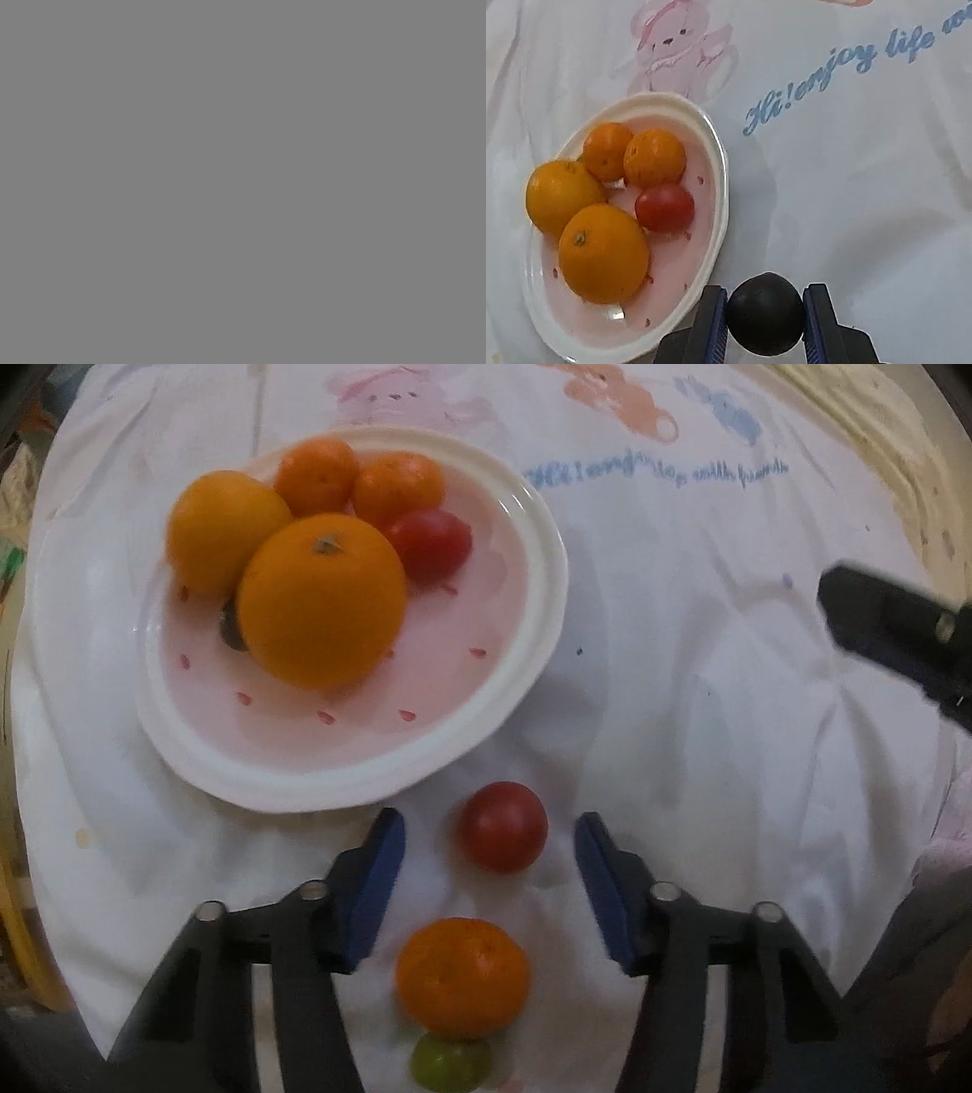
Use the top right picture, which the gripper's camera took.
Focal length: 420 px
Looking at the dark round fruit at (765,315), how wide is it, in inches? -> 0.9 in.
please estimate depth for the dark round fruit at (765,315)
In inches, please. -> 4.3 in.
